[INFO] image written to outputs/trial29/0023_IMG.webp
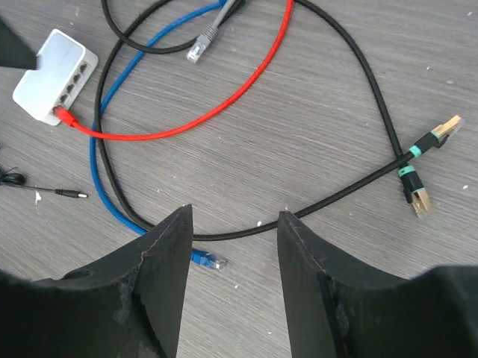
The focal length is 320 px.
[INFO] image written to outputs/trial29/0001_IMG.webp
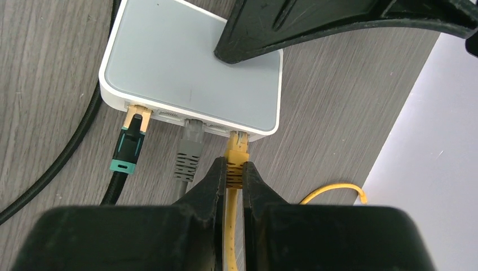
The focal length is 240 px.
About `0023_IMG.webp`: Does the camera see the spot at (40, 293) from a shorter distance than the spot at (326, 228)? Yes.
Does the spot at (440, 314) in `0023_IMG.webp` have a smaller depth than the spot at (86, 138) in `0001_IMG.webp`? Yes.
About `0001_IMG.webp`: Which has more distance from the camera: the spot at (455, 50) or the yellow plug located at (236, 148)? The spot at (455, 50).
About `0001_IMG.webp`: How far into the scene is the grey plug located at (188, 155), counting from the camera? 5.1 inches.
